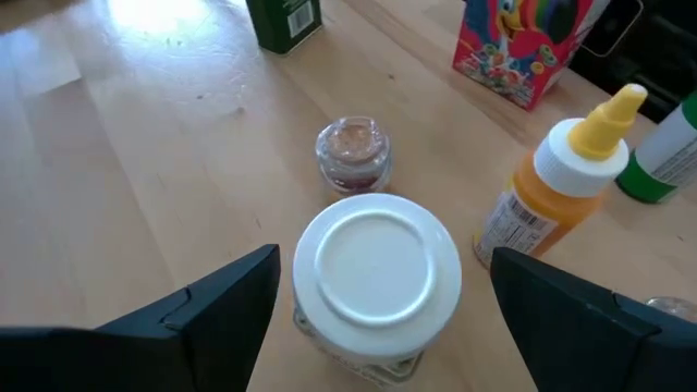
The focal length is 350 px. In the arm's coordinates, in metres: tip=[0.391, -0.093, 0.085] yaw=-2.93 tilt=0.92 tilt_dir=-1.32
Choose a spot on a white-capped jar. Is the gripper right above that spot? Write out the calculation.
White-capped jar: pixel (376, 262)
Spot straight below the gripper: (384, 261)
Offset right in the picture: about -0.003 m
Offset up in the picture: about -0.008 m
Picture right, in the arm's axes = (cos(yaw), sin(yaw)) = (cos(-2.93), sin(-2.93)) = (-0.978, -0.210)
Picture up, in the arm's axes = (-sin(yaw), cos(yaw)) = (0.210, -0.978)
Move = offset right * picture right + offset up * picture up = -0.003 * (-0.978, -0.210) + (-0.008) * (0.210, -0.978) = (0.001, 0.008) m
Target = tip + move = (0.391, -0.093) + (0.001, 0.008) = (0.392, -0.085) m
Length of the move = sqrt(0.001^2 + 0.008^2) = 0.008 m
Lined up (within 0.02 m)? 0.008 < 0.02, so yes
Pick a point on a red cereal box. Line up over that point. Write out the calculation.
Red cereal box: pixel (521, 34)
Spot straight below the gripper: (384, 261)
Offset right in the picture: about 0.098 m
Offset up in the picture: about 0.168 m
Picture right, in the arm's axes = (cos(yaw), sin(yaw)) = (cos(-2.93), sin(-2.93)) = (-0.978, -0.210)
Picture up, in the arm's axes = (-sin(yaw), cos(yaw)) = (0.210, -0.978)
Move = offset right * picture right + offset up * picture up = 0.098 * (-0.978, -0.210) + 0.168 * (0.210, -0.978) = (-0.061, -0.185) m
Target = tip + move = (0.391, -0.093) + (-0.061, -0.185) = (0.330, -0.278) m
Length of the move = sqrt((-0.061)^2 + (-0.185)^2) = 0.195 m
Already lined up (within 0.02 m)? 0.195 >= 0.02, so no
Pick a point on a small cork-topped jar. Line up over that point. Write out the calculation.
Small cork-topped jar: pixel (354, 154)
Spot straight below the gripper: (384, 261)
Offset right in the picture: about -0.011 m
Offset up in the picture: about 0.070 m
Picture right, in the arm's axes = (cos(yaw), sin(yaw)) = (cos(-2.93), sin(-2.93)) = (-0.978, -0.210)
Picture up, in the arm's axes = (-sin(yaw), cos(yaw)) = (0.210, -0.978)
Move = offset right * picture right + offset up * picture up = -0.011 * (-0.978, -0.210) + 0.070 * (0.210, -0.978) = (0.025, -0.066) m
Target = tip + move = (0.391, -0.093) + (0.025, -0.066) = (0.416, -0.159) m
Length of the move = sqrt(0.025^2 + (-0.066)^2) = 0.071 m
Already lined up (within 0.02 m)? 0.071 >= 0.02, so no
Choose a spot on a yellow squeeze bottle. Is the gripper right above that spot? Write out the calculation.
Yellow squeeze bottle: pixel (564, 173)
Spot straight below the gripper: (384, 261)
Offset right in the picture: about 0.066 m
Offset up in the picture: about 0.032 m
Picture right, in the arm's axes = (cos(yaw), sin(yaw)) = (cos(-2.93), sin(-2.93)) = (-0.978, -0.210)
Picture up, in the arm's axes = (-sin(yaw), cos(yaw)) = (0.210, -0.978)
Move = offset right * picture right + offset up * picture up = 0.066 * (-0.978, -0.210) + 0.032 * (0.210, -0.978) = (-0.058, -0.045) m
Target = tip + move = (0.391, -0.093) + (-0.058, -0.045) = (0.333, -0.138) m
Length of the move = sqrt((-0.058)^2 + (-0.045)^2) = 0.073 m
Lined up (within 0.02 m)? 0.073 >= 0.02, so no
